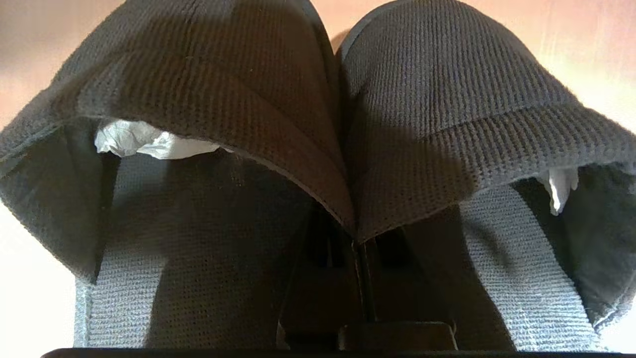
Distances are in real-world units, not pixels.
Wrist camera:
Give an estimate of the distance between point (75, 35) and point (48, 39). 0.024 m
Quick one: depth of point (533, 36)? 0.270 m
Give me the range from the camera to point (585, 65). 0.274 m
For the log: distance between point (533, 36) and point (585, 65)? 0.053 m
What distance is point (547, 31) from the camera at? 0.269 m
